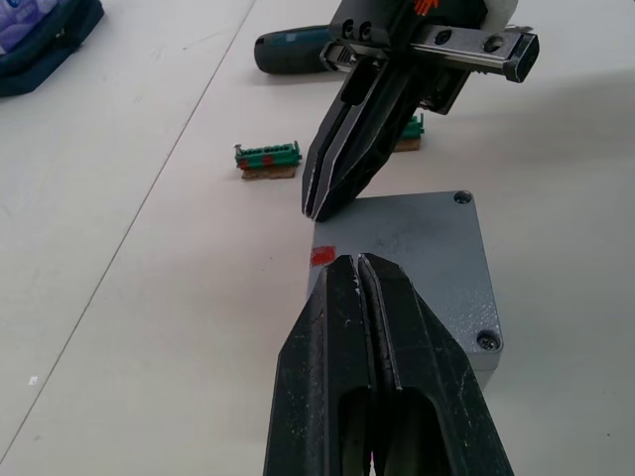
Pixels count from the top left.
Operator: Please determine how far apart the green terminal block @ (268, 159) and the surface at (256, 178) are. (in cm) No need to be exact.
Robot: 2
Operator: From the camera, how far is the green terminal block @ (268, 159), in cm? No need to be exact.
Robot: 25
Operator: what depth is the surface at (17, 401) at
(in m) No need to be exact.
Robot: 0.21
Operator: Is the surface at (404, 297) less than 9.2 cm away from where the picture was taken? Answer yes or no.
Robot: yes
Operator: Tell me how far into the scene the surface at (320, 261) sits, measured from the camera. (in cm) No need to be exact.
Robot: 16
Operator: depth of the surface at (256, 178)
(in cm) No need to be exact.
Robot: 27
